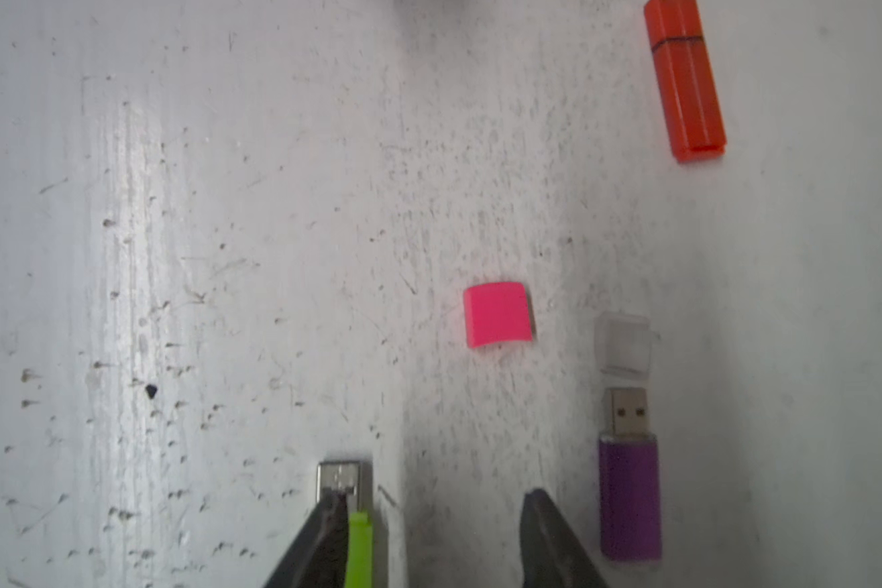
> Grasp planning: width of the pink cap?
0.8 in.
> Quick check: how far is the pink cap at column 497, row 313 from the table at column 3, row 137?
5.8 in.
